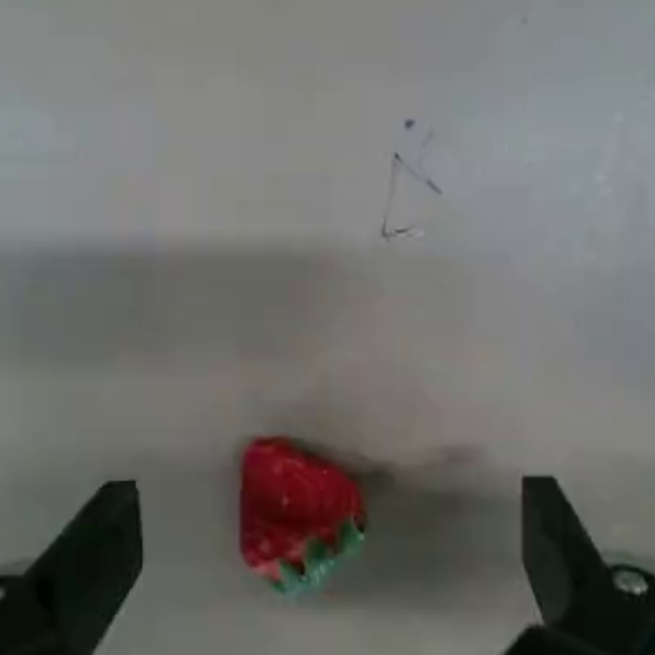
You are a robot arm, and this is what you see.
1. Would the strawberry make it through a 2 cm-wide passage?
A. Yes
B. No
B.
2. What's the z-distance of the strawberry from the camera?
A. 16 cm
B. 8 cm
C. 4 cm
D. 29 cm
A.
